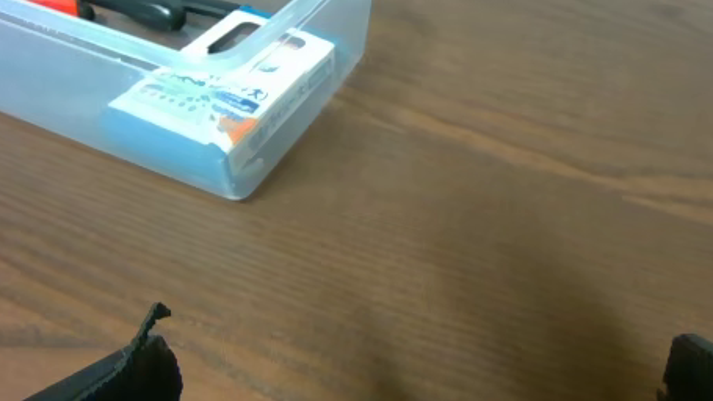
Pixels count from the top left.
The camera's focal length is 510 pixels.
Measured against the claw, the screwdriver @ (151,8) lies left.
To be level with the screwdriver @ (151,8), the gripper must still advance 29.9 centimeters.
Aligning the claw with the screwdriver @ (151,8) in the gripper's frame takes 18.7 centimeters left and 4.2 centimeters up.
